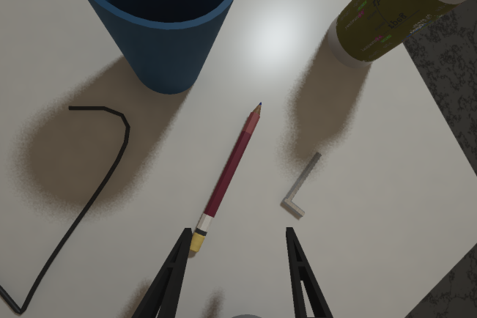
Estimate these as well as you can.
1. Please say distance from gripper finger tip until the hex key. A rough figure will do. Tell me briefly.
9 cm.
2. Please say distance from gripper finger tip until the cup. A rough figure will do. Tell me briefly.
16 cm.
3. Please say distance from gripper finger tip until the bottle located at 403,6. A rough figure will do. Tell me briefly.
19 cm.
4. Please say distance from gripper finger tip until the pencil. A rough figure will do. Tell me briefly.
6 cm.
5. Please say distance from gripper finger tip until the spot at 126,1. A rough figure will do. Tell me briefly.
16 cm.
